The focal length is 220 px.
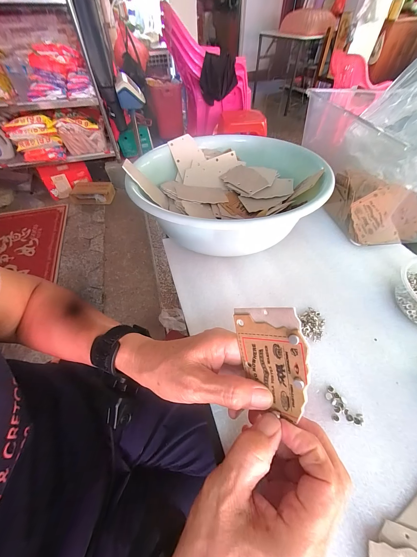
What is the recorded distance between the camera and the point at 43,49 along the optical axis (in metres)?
1.48

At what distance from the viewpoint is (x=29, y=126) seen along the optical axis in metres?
1.46

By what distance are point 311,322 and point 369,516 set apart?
165 millimetres

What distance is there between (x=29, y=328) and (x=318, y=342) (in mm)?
342

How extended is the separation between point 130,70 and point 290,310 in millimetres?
2745

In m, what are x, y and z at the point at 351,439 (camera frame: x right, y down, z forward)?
(0.132, 0.149, 0.203)

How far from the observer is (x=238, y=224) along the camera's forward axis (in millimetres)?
236

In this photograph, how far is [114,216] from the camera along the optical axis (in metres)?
1.71

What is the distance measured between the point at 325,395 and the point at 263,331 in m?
0.13

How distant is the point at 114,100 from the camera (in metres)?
1.44

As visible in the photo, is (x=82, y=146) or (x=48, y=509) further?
(x=82, y=146)

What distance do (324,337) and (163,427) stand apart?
0.28 meters

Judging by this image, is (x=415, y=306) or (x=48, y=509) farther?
(x=415, y=306)

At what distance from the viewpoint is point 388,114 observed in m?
0.41

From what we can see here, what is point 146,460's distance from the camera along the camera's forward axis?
338mm

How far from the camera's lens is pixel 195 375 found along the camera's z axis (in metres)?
0.17

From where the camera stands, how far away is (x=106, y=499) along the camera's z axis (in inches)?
11.34

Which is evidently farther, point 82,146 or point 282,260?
point 82,146

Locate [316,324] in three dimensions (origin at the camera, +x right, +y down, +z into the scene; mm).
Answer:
(133, 56, 270)

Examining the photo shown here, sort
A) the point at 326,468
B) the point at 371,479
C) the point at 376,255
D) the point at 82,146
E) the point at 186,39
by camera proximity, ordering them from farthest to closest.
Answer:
the point at 82,146 > the point at 186,39 > the point at 376,255 > the point at 371,479 > the point at 326,468

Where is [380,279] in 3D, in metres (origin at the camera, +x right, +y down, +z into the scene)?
(0.250, 0.002, 0.317)

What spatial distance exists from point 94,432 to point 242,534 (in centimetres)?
28.2

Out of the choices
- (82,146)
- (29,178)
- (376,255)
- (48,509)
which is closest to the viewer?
(48,509)
